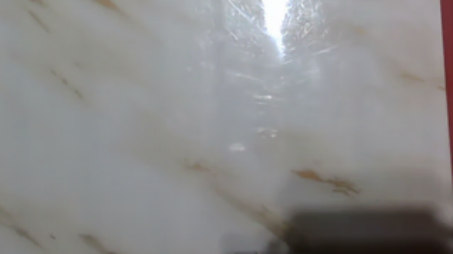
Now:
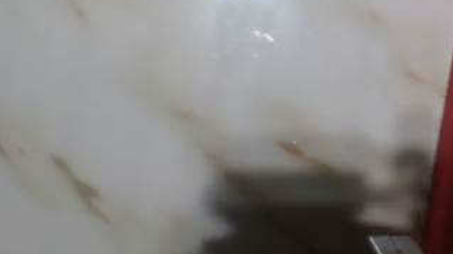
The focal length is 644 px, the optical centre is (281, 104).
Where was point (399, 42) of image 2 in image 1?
[388, 48]
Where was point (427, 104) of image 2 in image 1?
[431, 100]
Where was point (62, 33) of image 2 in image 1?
[67, 117]
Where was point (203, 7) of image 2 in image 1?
[193, 61]
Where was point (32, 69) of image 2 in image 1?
[46, 157]
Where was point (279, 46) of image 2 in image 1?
[275, 80]
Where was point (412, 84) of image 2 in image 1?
[411, 86]
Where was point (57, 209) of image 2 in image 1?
out of view
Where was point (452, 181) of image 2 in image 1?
out of view
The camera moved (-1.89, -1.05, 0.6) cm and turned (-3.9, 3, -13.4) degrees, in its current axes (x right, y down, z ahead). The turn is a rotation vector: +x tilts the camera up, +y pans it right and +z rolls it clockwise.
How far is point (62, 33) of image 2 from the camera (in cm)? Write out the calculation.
Same point in image 1: (67, 117)
Lens distortion: small
With the camera's turn undone = (67, 117) rotated by (3.9, -3, 13.4) degrees = (36, 18)
Parallax in x = 36 − 62 = -26 px
Pixels from centre = 36 − 281 = -245 px
Depth = (focal length × move right − pixels from centre × move ahead) ÷ parallax = (644 × (-1.89) − (-245) × 0.6) ÷ (-26) = (-1217.16 − (-147)) ÷ (-26) = -1070.16 ÷ (-26) = 41.2 cm
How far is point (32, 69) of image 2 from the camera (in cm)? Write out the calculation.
Same point in image 1: (46, 157)
Lens distortion: small
With the camera's turn undone = (46, 157) rotated by (3.9, -3, 13.4) degrees = (6, 53)
Parallax in x = 6 − 32 = -26 px
Pixels from centre = 6 − 281 = -275 px
Depth = (focal length × move right − pixels from centre × move ahead) ÷ parallax = (644 × (-1.89) − (-275) × 0.6) ÷ (-26) = (-1217.16 − (-165)) ÷ (-26) = -1052.16 ÷ (-26) = 40.5 cm
